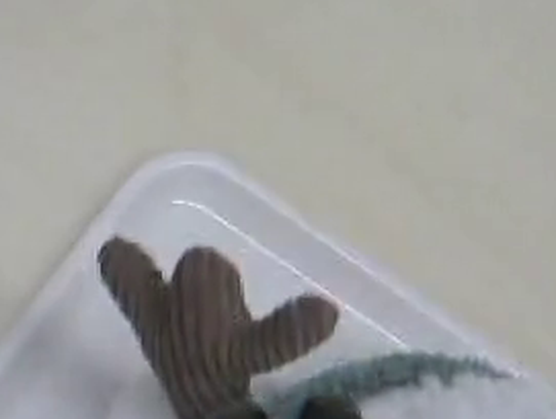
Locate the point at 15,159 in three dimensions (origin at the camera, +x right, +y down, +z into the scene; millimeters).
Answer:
(-100, -19, 382)

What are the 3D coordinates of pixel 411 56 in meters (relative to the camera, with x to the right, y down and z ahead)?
(0.059, -0.067, 0.450)

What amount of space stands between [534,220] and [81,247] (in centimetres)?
19.5

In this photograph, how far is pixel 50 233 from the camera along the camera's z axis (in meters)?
0.375

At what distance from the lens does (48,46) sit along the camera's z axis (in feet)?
1.320

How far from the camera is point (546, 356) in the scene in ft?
1.378

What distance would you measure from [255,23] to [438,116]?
89mm

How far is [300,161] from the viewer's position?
1.366 ft

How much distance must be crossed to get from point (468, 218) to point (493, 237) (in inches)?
0.51

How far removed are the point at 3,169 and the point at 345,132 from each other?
0.465 feet

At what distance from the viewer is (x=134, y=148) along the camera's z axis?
1.301 feet

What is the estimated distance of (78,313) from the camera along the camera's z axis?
14.46 inches

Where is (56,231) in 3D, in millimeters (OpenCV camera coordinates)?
(-83, 8, 376)

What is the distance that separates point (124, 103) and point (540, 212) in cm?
18.4

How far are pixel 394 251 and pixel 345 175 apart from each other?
0.123 ft

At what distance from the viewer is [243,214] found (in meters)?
0.400

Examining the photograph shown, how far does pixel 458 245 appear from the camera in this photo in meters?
0.425

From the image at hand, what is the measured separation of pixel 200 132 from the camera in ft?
1.338
